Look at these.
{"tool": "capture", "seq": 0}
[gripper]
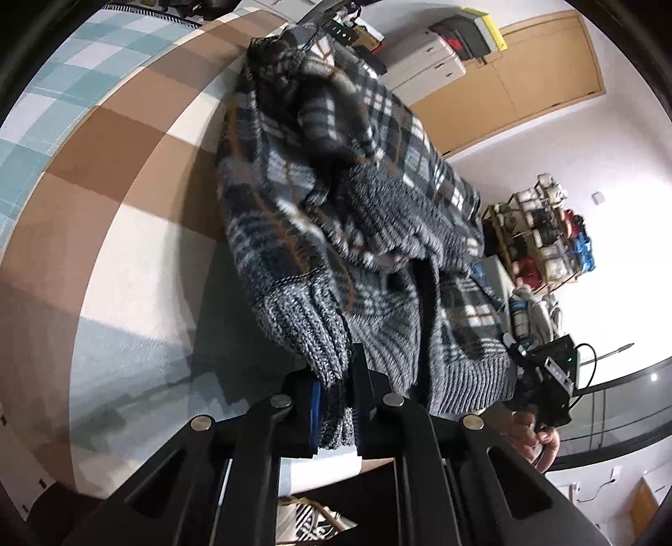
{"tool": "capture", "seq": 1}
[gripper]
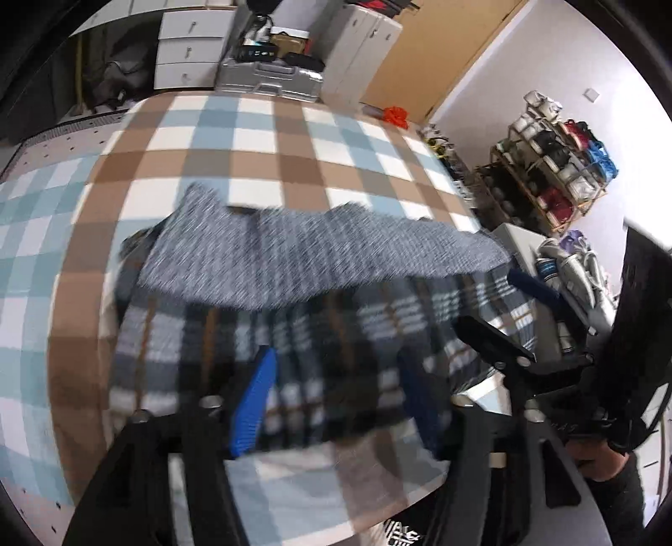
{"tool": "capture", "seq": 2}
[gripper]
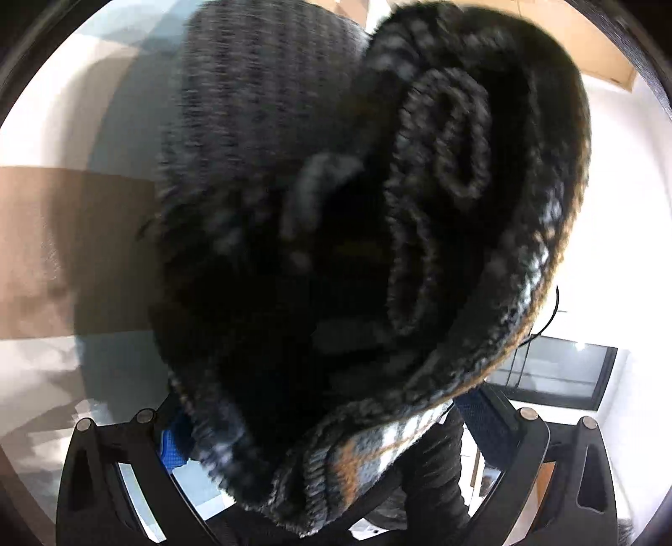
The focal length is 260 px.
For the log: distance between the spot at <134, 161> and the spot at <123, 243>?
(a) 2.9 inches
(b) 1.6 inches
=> b
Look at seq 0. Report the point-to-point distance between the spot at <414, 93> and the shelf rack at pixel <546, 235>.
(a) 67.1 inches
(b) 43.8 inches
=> b
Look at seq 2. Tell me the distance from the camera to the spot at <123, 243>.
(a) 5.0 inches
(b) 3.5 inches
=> b
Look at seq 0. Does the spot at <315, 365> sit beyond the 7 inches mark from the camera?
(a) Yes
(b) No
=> b
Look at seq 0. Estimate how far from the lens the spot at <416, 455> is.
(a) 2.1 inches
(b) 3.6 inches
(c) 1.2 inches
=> a
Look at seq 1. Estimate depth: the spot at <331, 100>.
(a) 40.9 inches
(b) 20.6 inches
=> a
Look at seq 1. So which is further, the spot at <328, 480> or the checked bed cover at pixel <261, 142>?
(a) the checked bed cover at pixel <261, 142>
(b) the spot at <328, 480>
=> a
